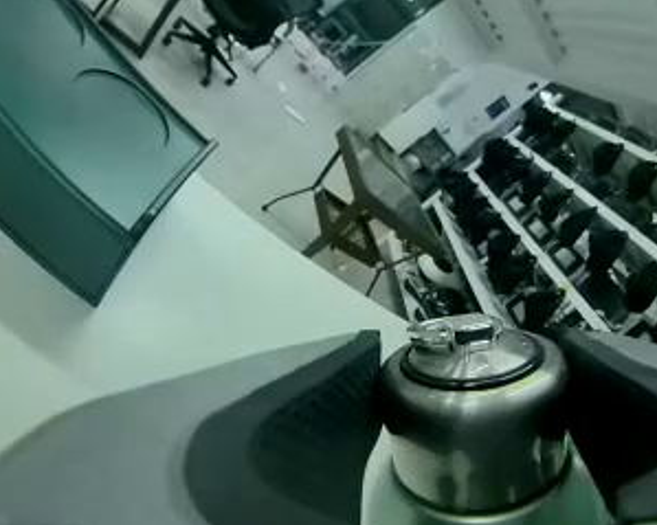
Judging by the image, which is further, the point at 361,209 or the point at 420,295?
the point at 420,295

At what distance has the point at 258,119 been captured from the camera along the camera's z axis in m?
2.525

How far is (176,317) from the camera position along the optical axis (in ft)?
0.905

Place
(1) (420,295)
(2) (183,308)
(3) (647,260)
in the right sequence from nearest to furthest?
(2) (183,308) < (3) (647,260) < (1) (420,295)

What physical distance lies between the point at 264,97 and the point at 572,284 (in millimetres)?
2841

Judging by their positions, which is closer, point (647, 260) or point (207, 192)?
point (207, 192)

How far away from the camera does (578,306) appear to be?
1271 millimetres

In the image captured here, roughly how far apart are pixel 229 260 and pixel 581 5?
354.4 centimetres

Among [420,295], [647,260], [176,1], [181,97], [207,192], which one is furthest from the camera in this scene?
[420,295]

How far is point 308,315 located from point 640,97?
3.175 meters

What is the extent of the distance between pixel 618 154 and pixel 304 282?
1914 mm

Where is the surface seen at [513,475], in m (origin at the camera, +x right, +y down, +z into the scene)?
(0.044, 0.062, 0.080)

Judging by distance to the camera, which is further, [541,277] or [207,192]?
[541,277]

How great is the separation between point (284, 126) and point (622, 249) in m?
2.714

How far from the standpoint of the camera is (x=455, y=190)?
2.290m

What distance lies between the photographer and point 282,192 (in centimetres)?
221.6

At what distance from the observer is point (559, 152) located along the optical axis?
1841mm

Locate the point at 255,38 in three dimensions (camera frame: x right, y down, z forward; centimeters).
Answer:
(-63.2, -152.3, 214.8)

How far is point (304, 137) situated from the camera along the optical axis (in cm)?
306.3

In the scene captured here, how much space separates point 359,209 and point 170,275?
1159 mm

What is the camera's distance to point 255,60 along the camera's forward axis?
322.2 cm

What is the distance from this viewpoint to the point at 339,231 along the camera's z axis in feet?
4.983

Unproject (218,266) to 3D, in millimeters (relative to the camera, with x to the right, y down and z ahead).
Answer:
(-104, 6, 339)
